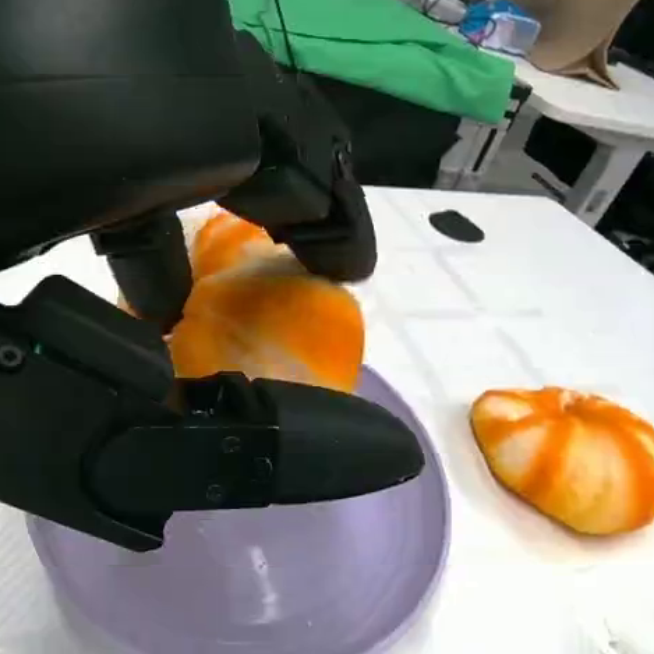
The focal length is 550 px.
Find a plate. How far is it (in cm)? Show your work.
Location: (276, 586)
Opposite edges: (99, 632), (443, 476)
Apparent size = sqrt((443 - 99)^2 + (632 - 476)^2) = 378 px
Real size: about 17.0 cm
Distance from the camera = focal length * real size / apparent size = 550 * 17.0 / 378 = 24.7 cm
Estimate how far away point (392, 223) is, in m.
0.541
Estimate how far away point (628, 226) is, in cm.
140.8
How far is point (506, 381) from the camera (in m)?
0.386
